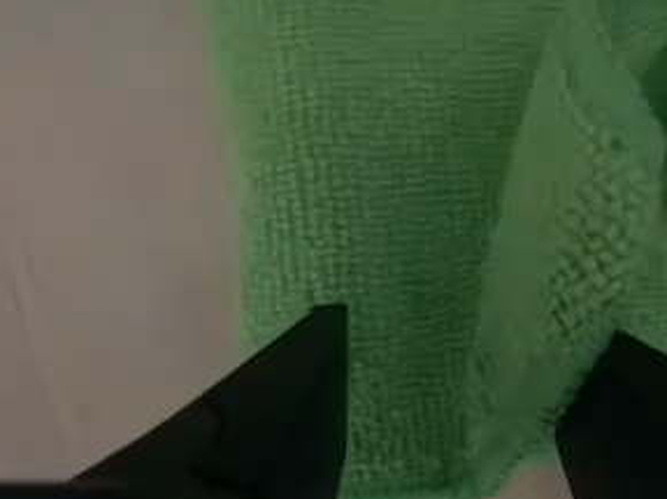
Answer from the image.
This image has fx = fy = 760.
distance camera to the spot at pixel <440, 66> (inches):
5.4
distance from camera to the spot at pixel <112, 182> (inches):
6.3
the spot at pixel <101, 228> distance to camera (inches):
6.3
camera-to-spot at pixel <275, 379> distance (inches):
3.1
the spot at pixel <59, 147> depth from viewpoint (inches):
6.4
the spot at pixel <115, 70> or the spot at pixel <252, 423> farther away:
spot at pixel <115, 70>
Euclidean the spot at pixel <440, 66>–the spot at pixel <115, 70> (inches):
2.7
